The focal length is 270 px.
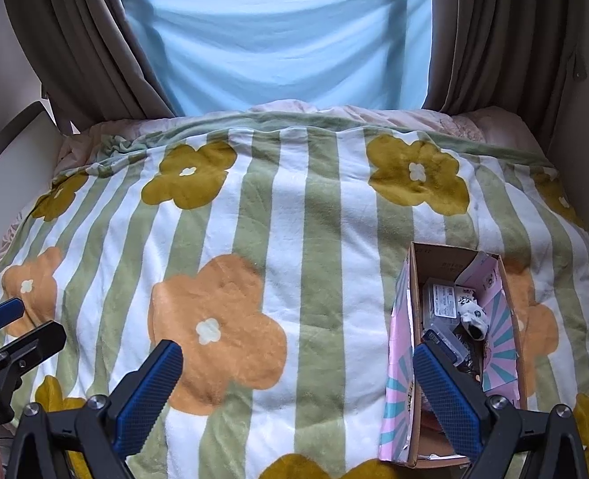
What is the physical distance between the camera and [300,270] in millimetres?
488

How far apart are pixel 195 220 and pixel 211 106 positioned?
2.361ft

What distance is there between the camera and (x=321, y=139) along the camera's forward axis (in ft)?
2.205

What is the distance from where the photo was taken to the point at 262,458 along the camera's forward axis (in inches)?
10.92

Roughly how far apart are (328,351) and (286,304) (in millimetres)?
110

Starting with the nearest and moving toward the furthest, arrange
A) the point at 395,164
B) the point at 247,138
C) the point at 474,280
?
the point at 474,280 < the point at 395,164 < the point at 247,138

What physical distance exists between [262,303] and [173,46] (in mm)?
1042

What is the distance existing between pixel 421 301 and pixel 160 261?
1.661 ft

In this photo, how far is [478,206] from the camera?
1.627 ft

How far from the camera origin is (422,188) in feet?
1.816

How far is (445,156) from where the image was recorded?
0.581 meters

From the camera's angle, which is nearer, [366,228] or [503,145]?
[366,228]

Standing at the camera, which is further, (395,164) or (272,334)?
(395,164)

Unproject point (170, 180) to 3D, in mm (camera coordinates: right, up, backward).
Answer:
(-320, 159, -643)

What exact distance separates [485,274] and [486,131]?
0.583 m

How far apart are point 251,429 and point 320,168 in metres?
0.551

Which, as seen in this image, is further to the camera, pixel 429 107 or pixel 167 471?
pixel 429 107

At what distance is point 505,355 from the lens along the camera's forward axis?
0.282 meters

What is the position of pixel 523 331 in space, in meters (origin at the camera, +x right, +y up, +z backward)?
(0.425, -0.156, -0.347)

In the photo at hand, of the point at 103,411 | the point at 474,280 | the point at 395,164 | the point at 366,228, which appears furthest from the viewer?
the point at 395,164

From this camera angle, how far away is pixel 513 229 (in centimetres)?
43.2

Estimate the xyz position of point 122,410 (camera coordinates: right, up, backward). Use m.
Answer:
(-0.055, -0.052, -0.060)

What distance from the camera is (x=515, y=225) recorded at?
43.5 cm
